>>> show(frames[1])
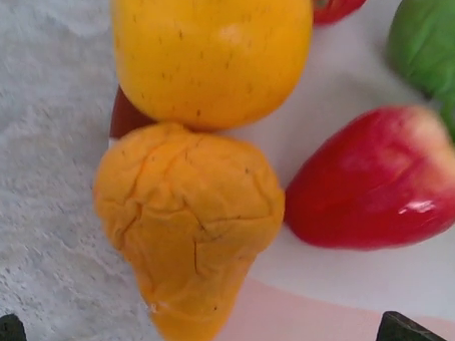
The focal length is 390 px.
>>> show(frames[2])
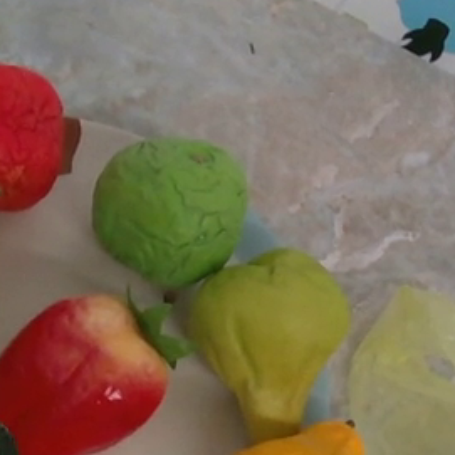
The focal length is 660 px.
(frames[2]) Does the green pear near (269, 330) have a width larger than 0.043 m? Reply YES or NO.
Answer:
YES
